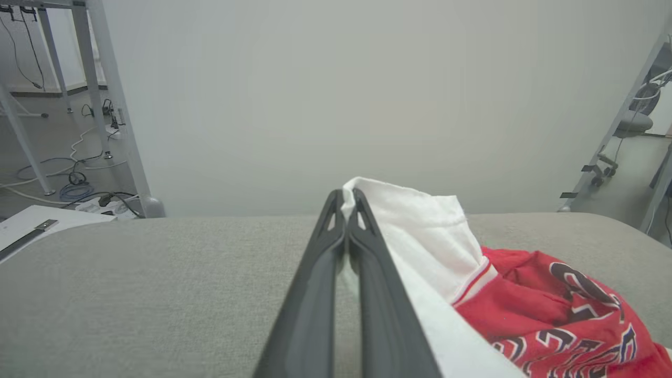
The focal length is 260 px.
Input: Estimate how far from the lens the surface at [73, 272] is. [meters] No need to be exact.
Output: Roughly 0.27m.
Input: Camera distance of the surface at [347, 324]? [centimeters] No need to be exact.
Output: 24cm.
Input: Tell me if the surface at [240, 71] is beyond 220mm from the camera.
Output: yes
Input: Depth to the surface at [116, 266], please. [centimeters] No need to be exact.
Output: Its depth is about 29cm.
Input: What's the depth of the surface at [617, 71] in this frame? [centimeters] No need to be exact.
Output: Somewhere near 57cm.
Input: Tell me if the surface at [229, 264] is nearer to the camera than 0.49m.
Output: yes
